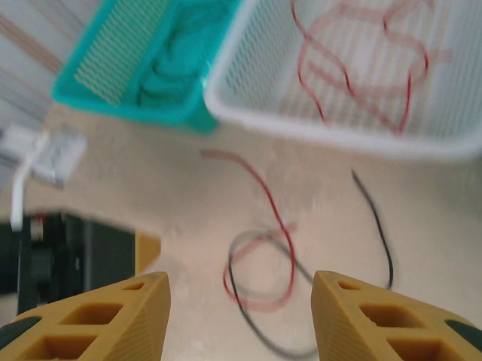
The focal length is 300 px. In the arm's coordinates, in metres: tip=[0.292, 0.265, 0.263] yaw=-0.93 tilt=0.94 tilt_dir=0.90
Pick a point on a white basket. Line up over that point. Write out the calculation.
White basket: pixel (253, 90)
Where the gripper would land: (322, 306)
Error right in the picture ≈ -0.052 m
Error up in the picture ≈ 0.251 m
Picture right, in the arm's axes = (cos(yaw), sin(yaw)) = (cos(-0.93), sin(-0.93)) = (0.598, -0.802)
Picture up, in the arm's axes = (-sin(yaw), cos(yaw)) = (0.802, 0.598)
Move = error right * picture right + error up * picture up = -0.052 * (0.598, -0.802) + 0.251 * (0.802, 0.598) = (0.170, 0.192) m
Goal = tip + move = (0.292, 0.265) + (0.170, 0.192) = (0.462, 0.457) m
Length of the move = sqrt(0.170^2 + 0.192^2) = 0.256 m
Lined up already (within 0.02 m)? 0.256 >= 0.02, so no
